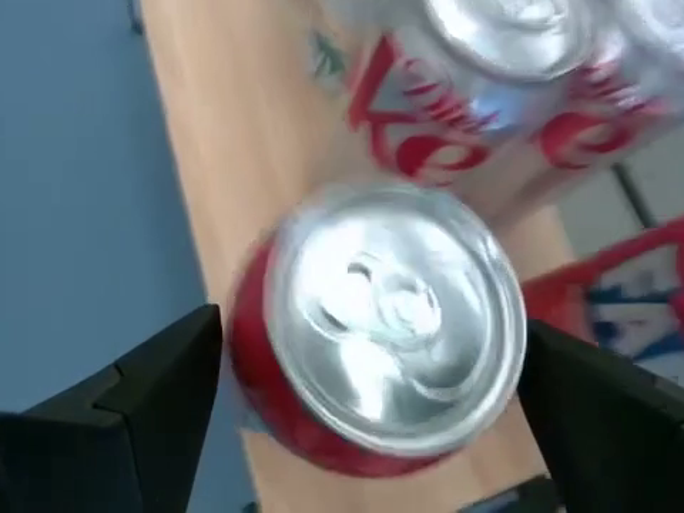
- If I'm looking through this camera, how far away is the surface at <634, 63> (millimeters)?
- 142 millimeters
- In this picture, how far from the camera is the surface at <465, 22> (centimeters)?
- 12.5 centimeters
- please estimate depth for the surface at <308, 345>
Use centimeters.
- 7.5 centimeters
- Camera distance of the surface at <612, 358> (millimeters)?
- 84 millimeters
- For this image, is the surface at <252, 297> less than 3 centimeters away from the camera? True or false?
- false
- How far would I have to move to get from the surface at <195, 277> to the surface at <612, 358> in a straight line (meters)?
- 0.307 meters
